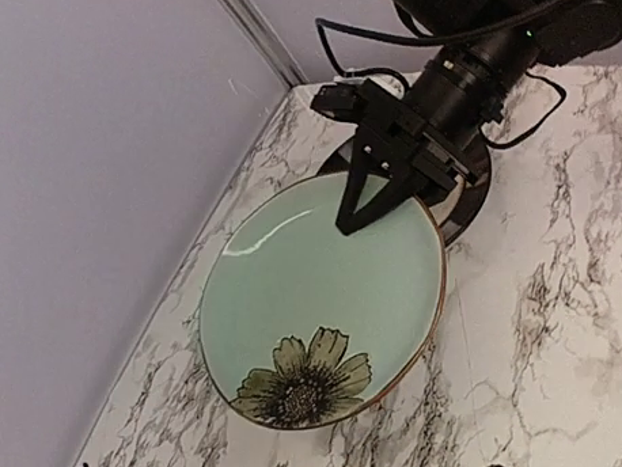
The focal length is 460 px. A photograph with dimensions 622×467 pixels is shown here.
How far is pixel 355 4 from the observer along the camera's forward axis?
0.635 meters

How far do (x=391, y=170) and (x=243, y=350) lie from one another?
16.9 centimetres

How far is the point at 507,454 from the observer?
0.311 meters

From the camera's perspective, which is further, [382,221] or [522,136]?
[522,136]

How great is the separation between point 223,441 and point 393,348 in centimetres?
27.6

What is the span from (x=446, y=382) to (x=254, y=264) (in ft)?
0.640

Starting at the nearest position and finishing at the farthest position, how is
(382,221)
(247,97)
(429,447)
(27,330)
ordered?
1. (382,221)
2. (429,447)
3. (27,330)
4. (247,97)

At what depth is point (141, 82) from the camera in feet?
2.021

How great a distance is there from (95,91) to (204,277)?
304mm

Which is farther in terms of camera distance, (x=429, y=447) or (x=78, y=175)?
(x=78, y=175)

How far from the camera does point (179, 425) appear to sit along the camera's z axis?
494 millimetres

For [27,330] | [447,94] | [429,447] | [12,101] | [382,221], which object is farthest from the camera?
[27,330]

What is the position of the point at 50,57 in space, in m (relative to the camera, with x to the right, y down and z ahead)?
(-0.335, -0.237, 0.505)

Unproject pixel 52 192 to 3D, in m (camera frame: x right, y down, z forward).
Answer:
(-0.336, -0.058, 0.531)

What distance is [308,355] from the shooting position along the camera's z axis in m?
0.307

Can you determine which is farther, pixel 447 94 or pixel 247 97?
pixel 247 97

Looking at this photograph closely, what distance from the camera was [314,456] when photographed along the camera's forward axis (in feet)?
1.290

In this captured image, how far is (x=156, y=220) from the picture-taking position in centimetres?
65.9

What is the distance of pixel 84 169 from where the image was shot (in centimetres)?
56.4

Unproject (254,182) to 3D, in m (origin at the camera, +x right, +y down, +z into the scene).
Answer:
(-0.086, -0.078, 0.698)

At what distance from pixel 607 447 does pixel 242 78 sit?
73.5 cm

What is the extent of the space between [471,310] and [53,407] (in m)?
0.558

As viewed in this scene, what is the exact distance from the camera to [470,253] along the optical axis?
17.24 inches
